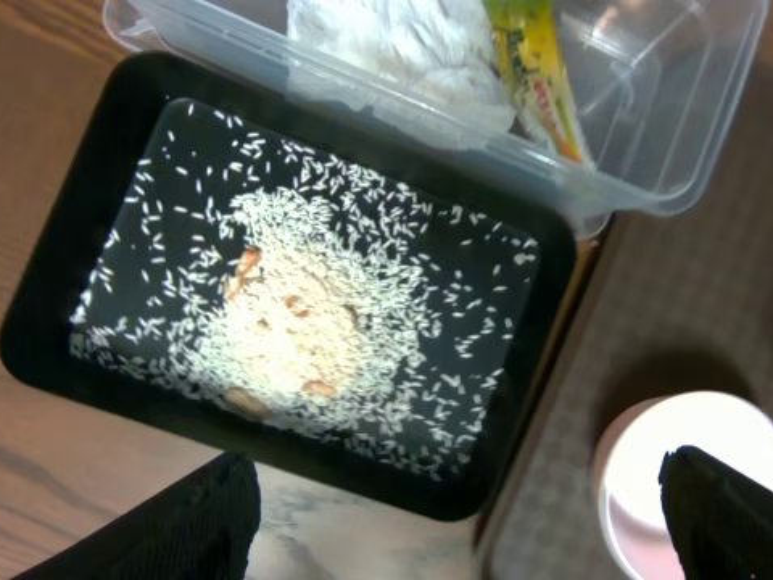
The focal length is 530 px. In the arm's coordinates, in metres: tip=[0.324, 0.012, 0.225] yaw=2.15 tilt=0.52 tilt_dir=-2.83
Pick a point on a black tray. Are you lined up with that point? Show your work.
Black tray: at (153, 79)
Going straight down, the gripper lands at: (397, 361)
Gap right in the picture ≈ -0.140 m
Gap up in the picture ≈ 0.159 m
Picture right, in the arm's axes = (cos(yaw), sin(yaw)) = (cos(2.15), sin(2.15)) = (-0.547, 0.837)
Picture up, in the arm's axes = (-sin(yaw), cos(yaw)) = (-0.837, -0.547)
Move = gap right * picture right + gap up * picture up = -0.140 * (-0.547, 0.837) + 0.159 * (-0.837, -0.547) = (-0.057, -0.204) m
New position = tip + move = (0.324, 0.012) + (-0.057, -0.204) = (0.267, -0.192) m
Distance to move = sqrt((-0.057)^2 + (-0.204)^2) = 0.212 m
Lined up (within 0.02 m)? 0.212 >= 0.02, so no
